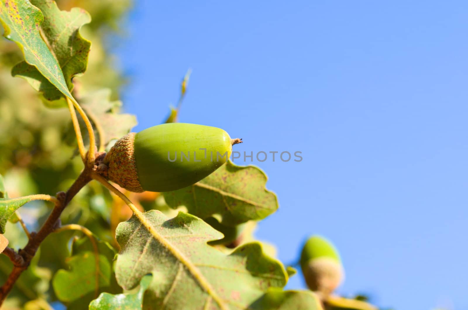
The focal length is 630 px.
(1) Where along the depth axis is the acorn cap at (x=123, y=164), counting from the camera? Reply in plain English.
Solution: It's roughly 6.0 in from the lens.
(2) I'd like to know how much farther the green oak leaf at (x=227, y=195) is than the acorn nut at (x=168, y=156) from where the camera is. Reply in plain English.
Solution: The green oak leaf at (x=227, y=195) is farther by 0.9 in.
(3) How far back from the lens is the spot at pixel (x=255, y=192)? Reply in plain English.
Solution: Its depth is about 6.7 in.
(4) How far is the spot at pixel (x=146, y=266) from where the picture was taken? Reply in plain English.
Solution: The camera is 5.4 in from the spot at pixel (x=146, y=266).
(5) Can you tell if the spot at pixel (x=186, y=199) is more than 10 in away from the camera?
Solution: no
